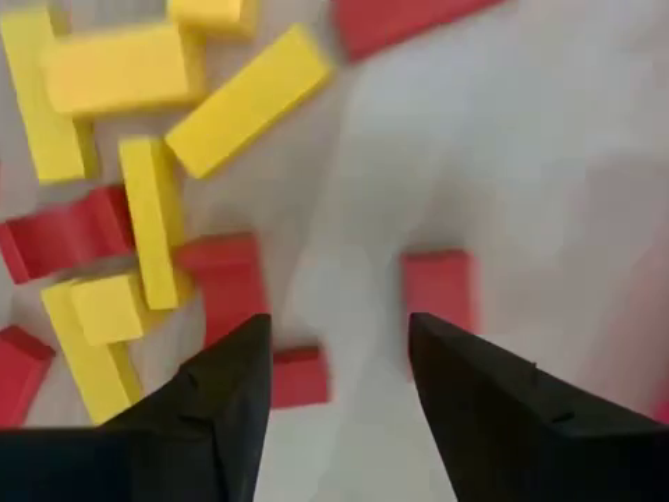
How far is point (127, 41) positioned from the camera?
173 millimetres

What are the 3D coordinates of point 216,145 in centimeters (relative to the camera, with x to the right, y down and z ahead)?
(-5.1, -4.6, 19.2)

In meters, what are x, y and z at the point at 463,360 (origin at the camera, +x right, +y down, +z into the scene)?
(0.023, 0.020, 0.083)

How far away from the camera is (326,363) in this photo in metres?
0.227

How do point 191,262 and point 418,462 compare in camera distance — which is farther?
point 418,462

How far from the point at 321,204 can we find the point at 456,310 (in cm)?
7.7

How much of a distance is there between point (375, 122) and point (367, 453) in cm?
16.7

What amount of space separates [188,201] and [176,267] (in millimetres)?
34

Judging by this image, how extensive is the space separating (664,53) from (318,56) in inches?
5.54

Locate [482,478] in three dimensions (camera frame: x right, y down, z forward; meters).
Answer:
(0.025, 0.038, 0.077)

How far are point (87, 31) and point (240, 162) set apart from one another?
9.3 cm

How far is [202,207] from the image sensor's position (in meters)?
0.215

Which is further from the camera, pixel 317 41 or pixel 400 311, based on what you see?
pixel 400 311

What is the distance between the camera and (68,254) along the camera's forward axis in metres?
0.202

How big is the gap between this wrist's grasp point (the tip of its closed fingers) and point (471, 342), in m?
0.032

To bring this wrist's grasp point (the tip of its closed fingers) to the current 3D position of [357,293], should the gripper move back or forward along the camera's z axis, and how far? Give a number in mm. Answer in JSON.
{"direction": "forward", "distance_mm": 111}

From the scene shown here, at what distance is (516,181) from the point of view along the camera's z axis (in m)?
0.207

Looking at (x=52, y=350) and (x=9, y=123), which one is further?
(x=52, y=350)

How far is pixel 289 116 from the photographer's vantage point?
0.671ft

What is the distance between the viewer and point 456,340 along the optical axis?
0.092m

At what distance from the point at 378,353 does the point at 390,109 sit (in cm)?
11.5

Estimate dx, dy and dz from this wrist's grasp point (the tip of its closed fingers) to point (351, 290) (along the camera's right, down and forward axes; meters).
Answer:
(0.007, 0.000, 0.111)

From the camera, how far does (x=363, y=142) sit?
0.206 m

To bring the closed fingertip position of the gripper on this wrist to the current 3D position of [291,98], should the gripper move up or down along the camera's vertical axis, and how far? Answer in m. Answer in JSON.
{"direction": "up", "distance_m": 0.083}

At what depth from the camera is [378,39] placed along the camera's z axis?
0.184 m
